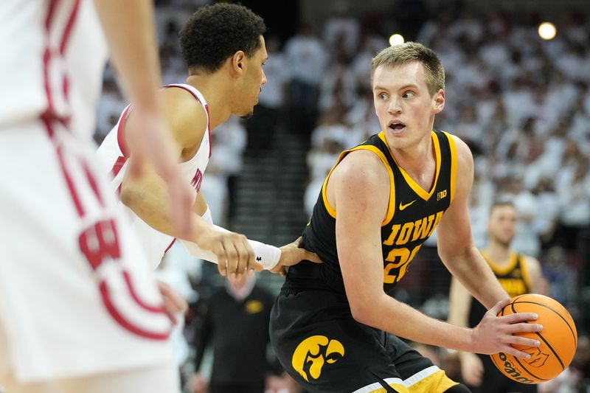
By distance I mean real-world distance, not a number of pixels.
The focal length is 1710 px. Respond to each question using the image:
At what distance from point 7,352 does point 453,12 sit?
3277cm

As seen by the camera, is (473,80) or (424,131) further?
(473,80)

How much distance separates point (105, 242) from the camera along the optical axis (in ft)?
12.1

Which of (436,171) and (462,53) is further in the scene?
(462,53)

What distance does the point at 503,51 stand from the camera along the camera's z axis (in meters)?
33.5

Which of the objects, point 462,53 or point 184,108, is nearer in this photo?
point 184,108

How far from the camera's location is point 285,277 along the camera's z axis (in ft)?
28.1

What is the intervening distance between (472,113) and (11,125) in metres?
25.9

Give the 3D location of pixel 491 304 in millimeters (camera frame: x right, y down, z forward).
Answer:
(973, 533, 8484)

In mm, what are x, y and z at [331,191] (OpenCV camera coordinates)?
(166, -24, 7812)

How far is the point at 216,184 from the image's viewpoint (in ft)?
82.6

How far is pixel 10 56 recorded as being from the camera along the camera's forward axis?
3734 millimetres

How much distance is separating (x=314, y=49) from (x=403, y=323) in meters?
25.8

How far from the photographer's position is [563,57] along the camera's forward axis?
108 ft

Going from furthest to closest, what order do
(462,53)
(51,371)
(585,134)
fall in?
(462,53) > (585,134) > (51,371)

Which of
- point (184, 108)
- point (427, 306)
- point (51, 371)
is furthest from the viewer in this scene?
point (427, 306)

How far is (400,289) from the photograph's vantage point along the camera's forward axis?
74.9 ft

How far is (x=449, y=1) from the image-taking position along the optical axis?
1443 inches

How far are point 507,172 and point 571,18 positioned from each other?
9974 millimetres

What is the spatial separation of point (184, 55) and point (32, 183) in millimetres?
5021

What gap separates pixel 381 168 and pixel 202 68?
1.27 metres

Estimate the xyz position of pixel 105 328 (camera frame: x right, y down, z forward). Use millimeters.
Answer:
(-397, 277, 3602)

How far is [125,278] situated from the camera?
12.1ft
